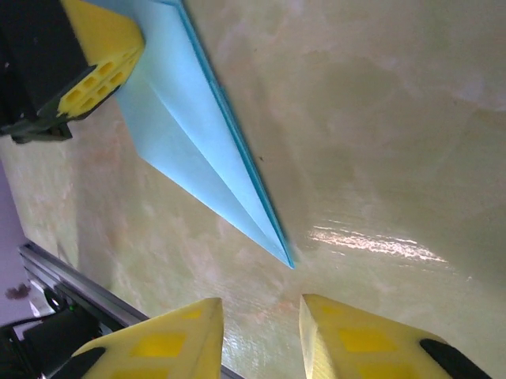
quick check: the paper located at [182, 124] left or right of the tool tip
left

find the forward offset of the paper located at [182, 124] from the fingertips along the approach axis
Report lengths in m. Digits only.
0.107

